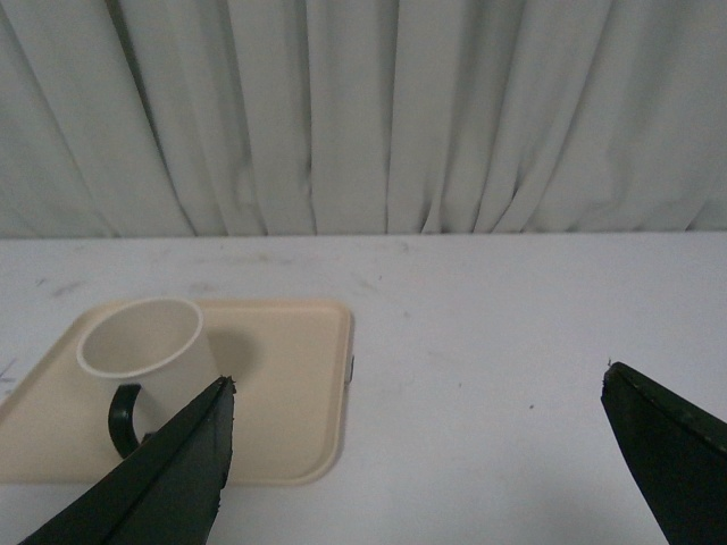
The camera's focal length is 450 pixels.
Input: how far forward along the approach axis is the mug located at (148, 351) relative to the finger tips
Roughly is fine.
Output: 25 cm
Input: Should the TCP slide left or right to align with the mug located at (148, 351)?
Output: Left
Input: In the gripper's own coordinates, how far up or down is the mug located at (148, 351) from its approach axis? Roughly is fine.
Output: Down 20 cm
